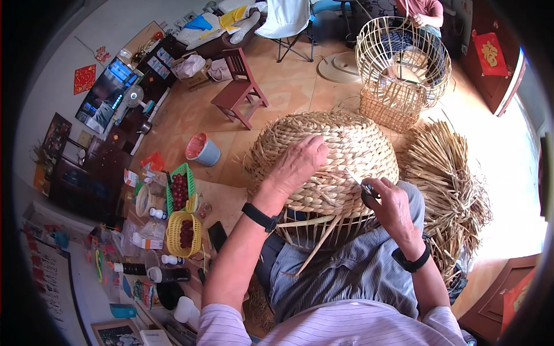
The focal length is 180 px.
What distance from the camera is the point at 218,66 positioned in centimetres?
166.0

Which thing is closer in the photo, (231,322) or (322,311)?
(231,322)

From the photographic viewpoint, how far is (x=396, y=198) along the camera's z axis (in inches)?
11.94

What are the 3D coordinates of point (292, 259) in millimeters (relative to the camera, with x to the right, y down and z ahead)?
(37, 267, 527)

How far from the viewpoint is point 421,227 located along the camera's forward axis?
1.229ft

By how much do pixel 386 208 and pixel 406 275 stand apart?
0.26m

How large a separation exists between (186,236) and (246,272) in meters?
0.54

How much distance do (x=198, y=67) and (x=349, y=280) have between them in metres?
2.40

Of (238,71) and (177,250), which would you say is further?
(238,71)

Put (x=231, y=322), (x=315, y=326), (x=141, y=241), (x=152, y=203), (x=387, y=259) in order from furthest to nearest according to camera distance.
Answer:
(x=152, y=203) → (x=141, y=241) → (x=387, y=259) → (x=315, y=326) → (x=231, y=322)

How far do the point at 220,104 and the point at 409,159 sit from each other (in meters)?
1.31

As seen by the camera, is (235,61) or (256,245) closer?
(256,245)

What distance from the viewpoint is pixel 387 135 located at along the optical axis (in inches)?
37.43

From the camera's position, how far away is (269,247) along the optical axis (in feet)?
1.80

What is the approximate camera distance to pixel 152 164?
3.424 feet

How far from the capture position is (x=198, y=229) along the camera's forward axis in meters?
0.64

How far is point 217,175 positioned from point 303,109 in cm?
81.5

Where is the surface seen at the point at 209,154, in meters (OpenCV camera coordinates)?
(-0.537, -0.169, 1.250)

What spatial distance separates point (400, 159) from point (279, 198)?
34.78 inches

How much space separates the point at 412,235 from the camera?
280mm

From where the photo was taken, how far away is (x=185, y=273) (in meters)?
0.59

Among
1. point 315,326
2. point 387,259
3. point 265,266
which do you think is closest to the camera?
point 315,326

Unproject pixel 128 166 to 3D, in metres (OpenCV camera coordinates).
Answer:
(-2.648, -0.189, 2.199)
